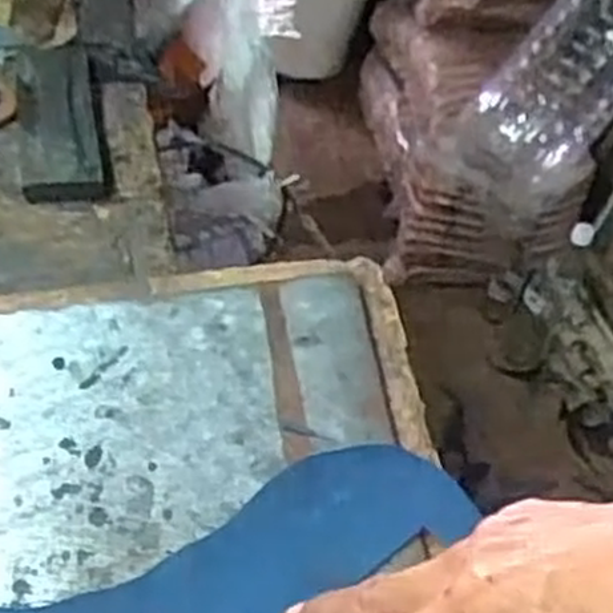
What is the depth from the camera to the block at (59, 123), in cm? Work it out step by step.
Edge pixels: (52, 48), (67, 201)
Actual span across the line of sight ≈ 10.4 cm
Apparent span = √((67 − 52)² + (201 − 48)²) = 154 px
Focal length ≈ 1010 px
Depth = focal length × actual span ÷ apparent span = 1010 × 10.4 ÷ 154 = 68.2 cm
